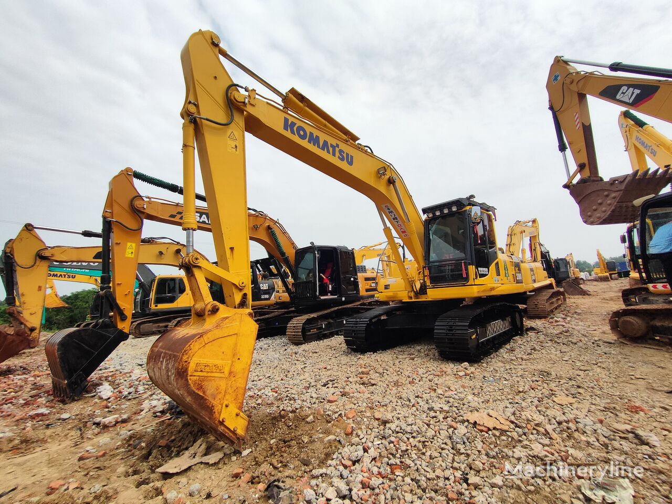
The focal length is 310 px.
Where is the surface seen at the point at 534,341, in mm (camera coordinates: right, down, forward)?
(3869, 1747, 6129)

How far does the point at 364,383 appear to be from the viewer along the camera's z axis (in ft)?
13.8

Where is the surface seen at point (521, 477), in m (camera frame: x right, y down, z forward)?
(1.26, 1.53, 2.13)

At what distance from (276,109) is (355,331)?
3982mm

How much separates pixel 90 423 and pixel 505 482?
14.9 feet

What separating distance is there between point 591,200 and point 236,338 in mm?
5846

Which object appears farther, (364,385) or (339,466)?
(364,385)

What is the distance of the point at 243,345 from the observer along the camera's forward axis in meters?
2.82

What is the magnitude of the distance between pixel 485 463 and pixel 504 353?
3.68m

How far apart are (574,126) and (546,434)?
18.7ft

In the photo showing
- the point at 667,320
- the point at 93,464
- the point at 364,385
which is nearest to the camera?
the point at 93,464

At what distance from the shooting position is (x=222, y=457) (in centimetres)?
262

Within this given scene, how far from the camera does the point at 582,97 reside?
18.7ft

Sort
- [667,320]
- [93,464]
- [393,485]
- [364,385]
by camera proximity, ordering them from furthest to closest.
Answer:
[667,320]
[364,385]
[93,464]
[393,485]

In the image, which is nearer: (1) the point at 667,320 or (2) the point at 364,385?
(2) the point at 364,385

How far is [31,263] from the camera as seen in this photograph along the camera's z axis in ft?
27.9

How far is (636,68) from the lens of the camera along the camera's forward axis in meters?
4.52

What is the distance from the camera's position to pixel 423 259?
615 centimetres

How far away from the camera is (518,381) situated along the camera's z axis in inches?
153

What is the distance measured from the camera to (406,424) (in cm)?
291

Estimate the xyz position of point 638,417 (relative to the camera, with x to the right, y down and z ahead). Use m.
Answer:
(2.69, 1.48, 2.80)

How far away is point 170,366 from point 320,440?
1.44 metres

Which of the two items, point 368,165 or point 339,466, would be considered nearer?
point 339,466
